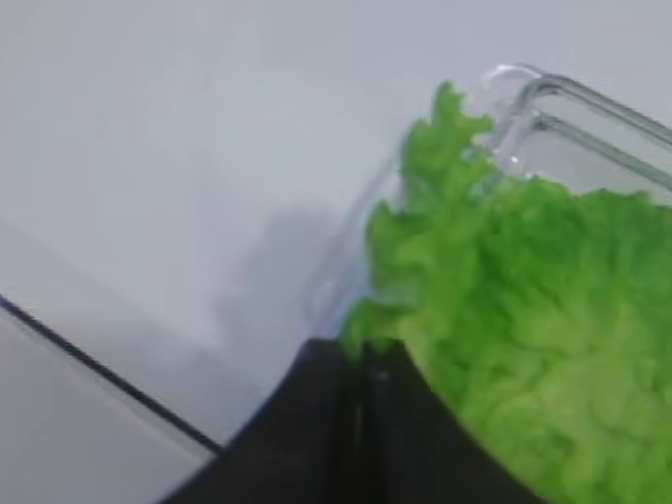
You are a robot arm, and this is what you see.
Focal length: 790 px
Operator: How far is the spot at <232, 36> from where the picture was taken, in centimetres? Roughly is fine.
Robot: around 31 cm
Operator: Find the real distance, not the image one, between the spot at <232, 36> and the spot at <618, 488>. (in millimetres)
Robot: around 208 mm
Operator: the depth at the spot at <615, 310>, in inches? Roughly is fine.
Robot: around 9 in
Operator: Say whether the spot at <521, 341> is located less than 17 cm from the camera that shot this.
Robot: no
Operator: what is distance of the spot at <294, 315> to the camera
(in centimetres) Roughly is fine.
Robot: around 28 cm
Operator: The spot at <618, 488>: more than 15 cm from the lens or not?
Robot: yes
